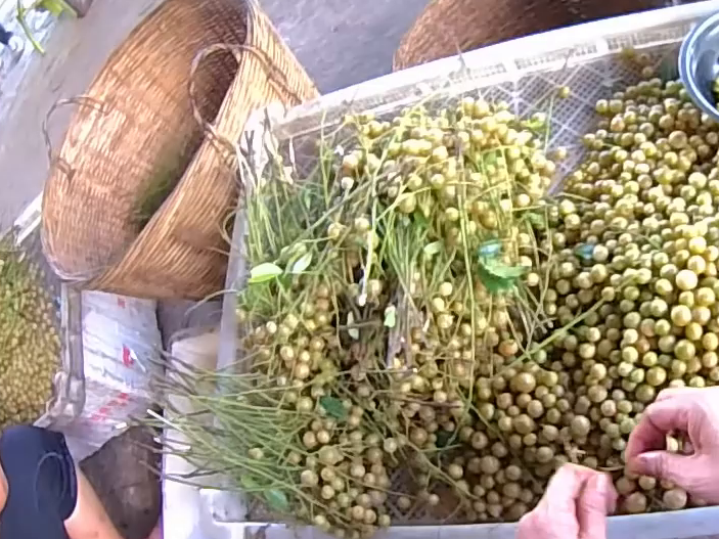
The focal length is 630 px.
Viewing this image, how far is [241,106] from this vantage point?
910mm

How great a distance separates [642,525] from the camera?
46.5cm

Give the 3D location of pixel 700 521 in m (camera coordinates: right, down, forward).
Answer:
(0.272, 0.216, 0.440)

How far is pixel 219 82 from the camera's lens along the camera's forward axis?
1377 millimetres

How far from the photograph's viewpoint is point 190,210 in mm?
918

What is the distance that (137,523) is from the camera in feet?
4.19

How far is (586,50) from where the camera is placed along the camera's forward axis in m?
0.70

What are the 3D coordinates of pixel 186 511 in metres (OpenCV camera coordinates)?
(-0.338, 0.417, 1.054)

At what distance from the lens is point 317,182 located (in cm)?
73.1

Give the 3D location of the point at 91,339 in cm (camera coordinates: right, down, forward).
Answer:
(-59.7, 14.1, 127.9)

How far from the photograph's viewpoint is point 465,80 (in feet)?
2.52

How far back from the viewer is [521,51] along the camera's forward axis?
0.75m
